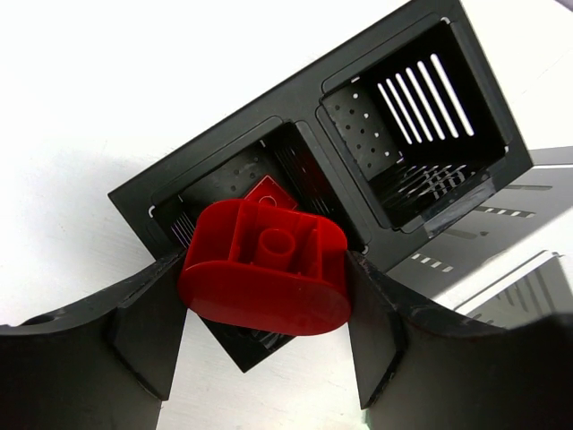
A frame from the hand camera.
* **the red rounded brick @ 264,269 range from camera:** 11 centimeters
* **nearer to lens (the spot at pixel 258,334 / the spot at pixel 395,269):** the spot at pixel 258,334
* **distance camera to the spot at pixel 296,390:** 32 centimeters
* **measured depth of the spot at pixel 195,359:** 30 centimeters
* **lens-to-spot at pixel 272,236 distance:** 12 centimeters
